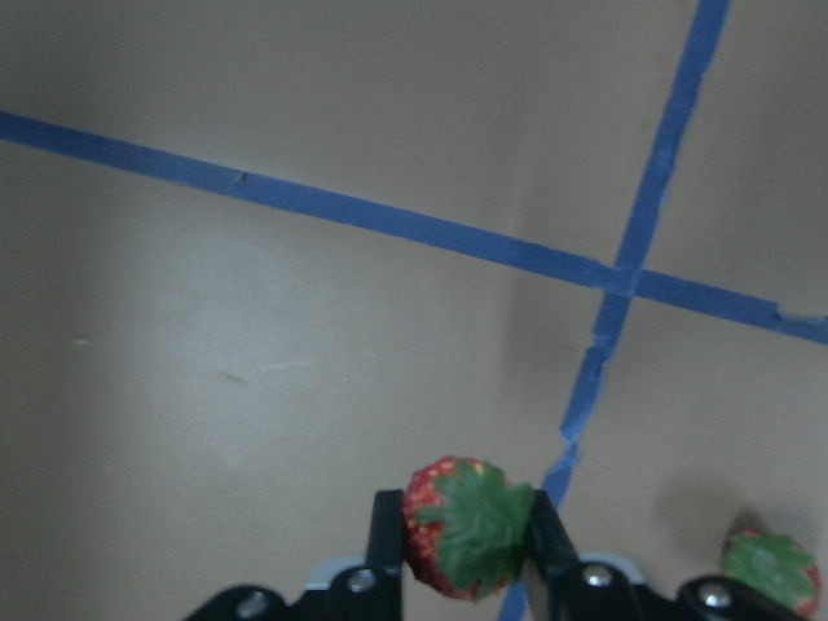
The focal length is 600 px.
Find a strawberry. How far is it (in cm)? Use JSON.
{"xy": [467, 516], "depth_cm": 13.3}
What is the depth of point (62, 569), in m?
0.25
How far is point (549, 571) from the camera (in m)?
0.12
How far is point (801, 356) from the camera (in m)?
0.21
